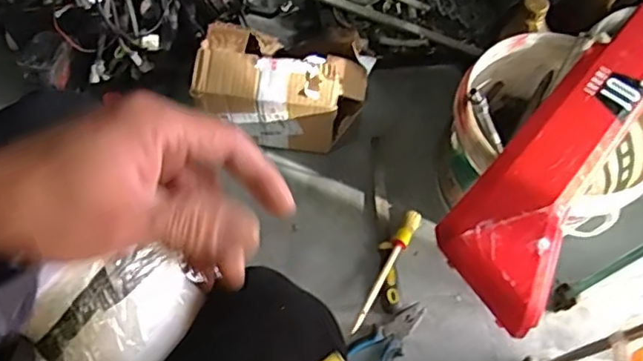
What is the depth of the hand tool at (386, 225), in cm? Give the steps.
Edge pixels: (379, 136), (391, 314)
Real size across the view ≈ 28.9 cm
Size in the image = √((391 − 379)² + (314 − 136)²) = 178 px
Focal length ≈ 580 px
Depth = focal length × real size / size in the image = 580 × 28.9 / 178 = 94.2 cm
